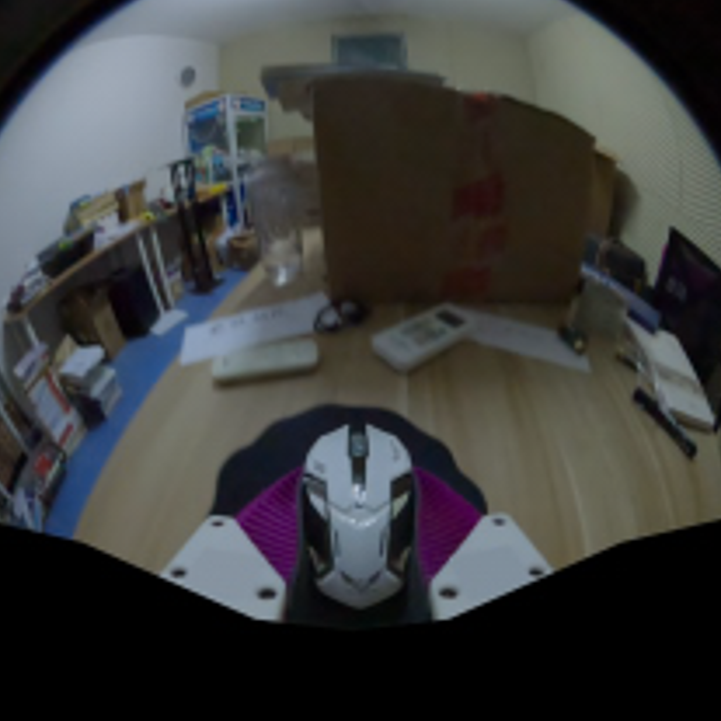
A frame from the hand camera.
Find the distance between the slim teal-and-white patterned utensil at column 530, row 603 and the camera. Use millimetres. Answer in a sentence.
I can't spot any slim teal-and-white patterned utensil.
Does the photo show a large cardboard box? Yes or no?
Yes.
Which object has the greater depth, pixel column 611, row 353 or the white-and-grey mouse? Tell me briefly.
Pixel column 611, row 353, I'd say.
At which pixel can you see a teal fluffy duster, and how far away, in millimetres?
This photo doesn't show any teal fluffy duster.
